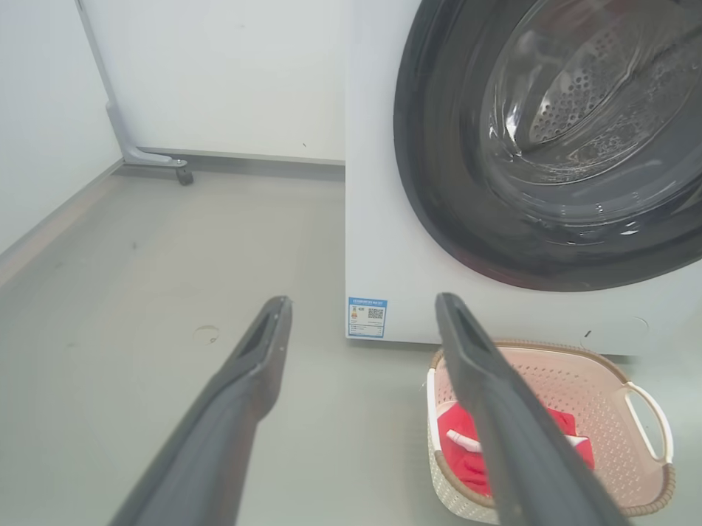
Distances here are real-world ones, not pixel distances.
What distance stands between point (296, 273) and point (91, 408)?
18.74 inches

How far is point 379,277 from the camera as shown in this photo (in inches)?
23.13

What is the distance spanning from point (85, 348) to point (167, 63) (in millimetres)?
807

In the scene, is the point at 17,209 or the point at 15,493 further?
the point at 17,209

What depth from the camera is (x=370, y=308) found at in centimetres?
64.3

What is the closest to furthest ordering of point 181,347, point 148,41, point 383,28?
point 383,28, point 181,347, point 148,41

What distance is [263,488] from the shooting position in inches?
20.71

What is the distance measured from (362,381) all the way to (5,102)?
982 mm

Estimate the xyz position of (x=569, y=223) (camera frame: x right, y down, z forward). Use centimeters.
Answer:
(29.0, -5.2, 46.5)

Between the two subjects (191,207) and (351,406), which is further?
(191,207)

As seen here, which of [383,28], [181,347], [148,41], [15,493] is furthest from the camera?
[148,41]

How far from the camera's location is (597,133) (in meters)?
0.428

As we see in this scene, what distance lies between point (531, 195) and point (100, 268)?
958 mm

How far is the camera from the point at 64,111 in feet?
3.233

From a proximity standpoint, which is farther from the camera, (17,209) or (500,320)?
(17,209)

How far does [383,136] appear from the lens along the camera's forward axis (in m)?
0.428

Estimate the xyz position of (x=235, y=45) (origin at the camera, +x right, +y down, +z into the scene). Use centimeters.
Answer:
(-30.8, -58.6, 100.4)

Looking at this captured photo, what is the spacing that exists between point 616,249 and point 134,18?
4.044ft

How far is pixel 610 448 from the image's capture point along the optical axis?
498mm

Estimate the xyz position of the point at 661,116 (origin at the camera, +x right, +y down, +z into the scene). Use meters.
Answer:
(0.365, -0.174, 0.401)

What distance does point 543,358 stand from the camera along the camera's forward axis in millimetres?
569

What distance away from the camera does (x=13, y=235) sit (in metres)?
0.887

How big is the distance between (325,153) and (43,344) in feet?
2.900
